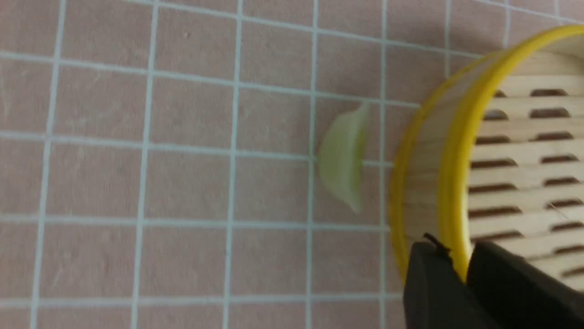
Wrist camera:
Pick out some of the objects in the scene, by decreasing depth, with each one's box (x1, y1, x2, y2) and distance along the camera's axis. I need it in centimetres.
- pale green onion wedge: [318, 103, 370, 213]; 26.1 cm
- yellow rimmed steamer basket: [389, 26, 584, 291]; 25.8 cm

